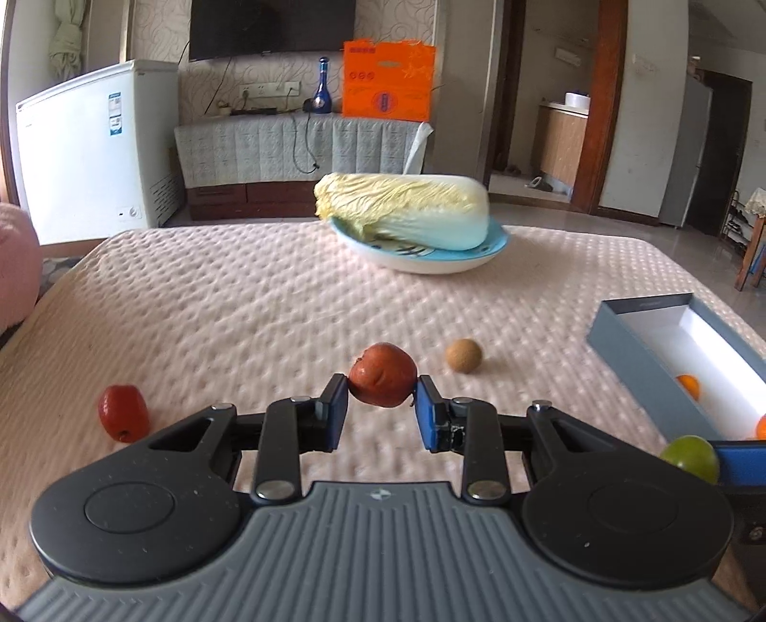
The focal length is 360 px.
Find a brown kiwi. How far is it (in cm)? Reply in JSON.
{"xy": [463, 355], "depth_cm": 23.8}
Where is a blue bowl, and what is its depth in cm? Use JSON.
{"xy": [431, 263], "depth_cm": 33.3}
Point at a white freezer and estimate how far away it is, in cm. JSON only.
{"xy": [91, 149], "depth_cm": 111.1}
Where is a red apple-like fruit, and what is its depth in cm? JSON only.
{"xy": [383, 374], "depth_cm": 14.7}
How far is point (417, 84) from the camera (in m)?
1.389
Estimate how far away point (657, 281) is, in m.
0.405
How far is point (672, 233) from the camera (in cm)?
240.4
